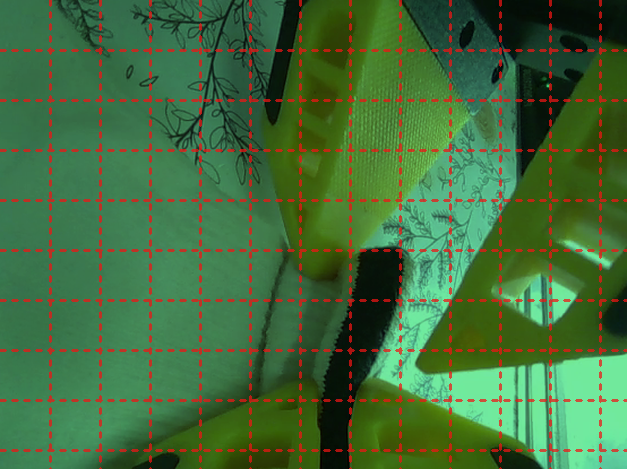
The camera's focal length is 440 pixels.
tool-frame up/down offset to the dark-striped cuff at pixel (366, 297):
up 21 millimetres
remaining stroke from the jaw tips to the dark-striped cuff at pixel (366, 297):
8 millimetres
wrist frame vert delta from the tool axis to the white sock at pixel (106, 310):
up 25 millimetres
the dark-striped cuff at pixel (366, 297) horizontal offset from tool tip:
right 7 millimetres
